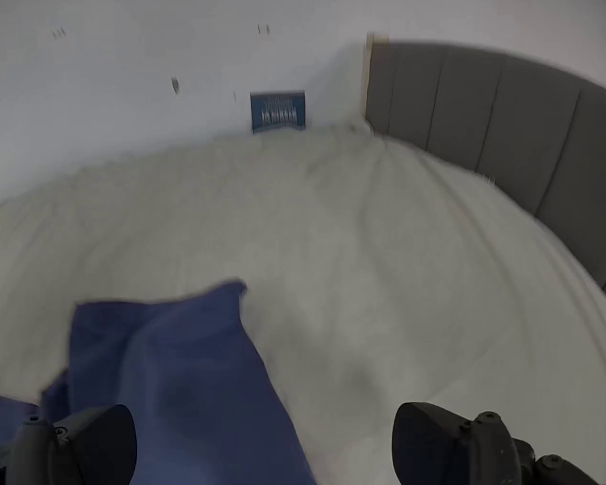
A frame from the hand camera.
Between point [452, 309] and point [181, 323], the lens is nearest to point [181, 323].
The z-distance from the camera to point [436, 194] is 41.2cm.
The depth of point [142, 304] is 22.2cm.
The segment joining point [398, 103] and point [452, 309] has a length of 60.5cm.
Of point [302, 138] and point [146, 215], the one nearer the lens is point [146, 215].
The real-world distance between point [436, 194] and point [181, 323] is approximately 40.9cm.
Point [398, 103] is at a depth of 64.8cm.
